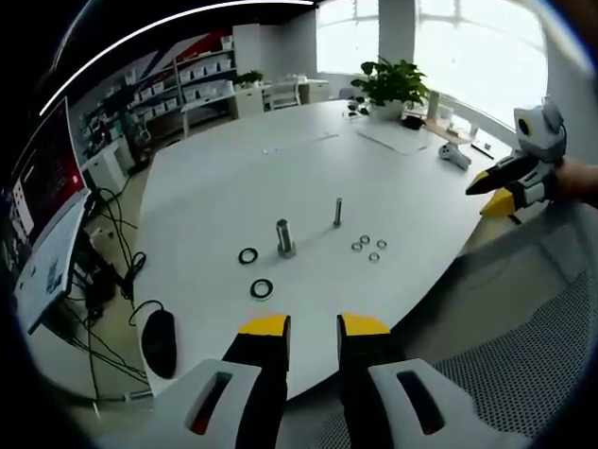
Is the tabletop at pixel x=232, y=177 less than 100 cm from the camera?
yes
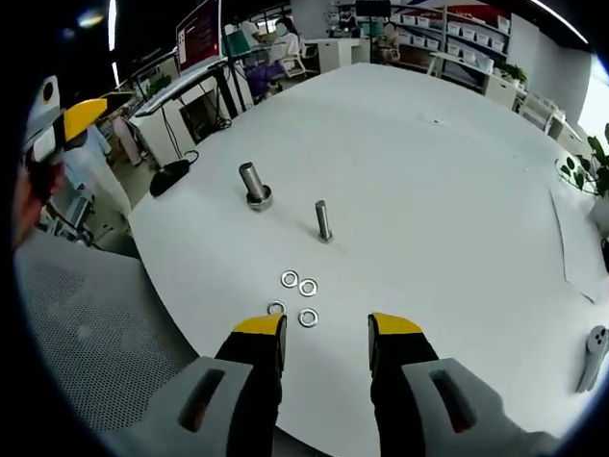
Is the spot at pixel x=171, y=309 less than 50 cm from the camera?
yes
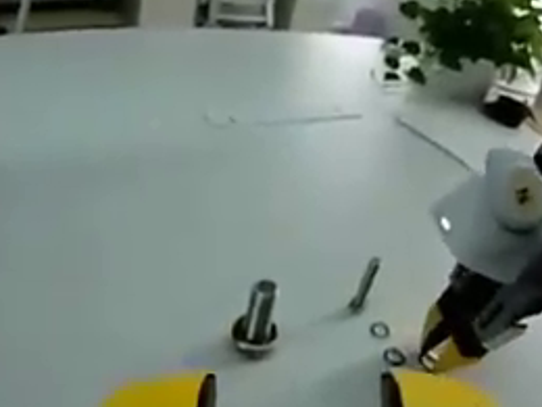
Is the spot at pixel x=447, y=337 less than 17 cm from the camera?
no
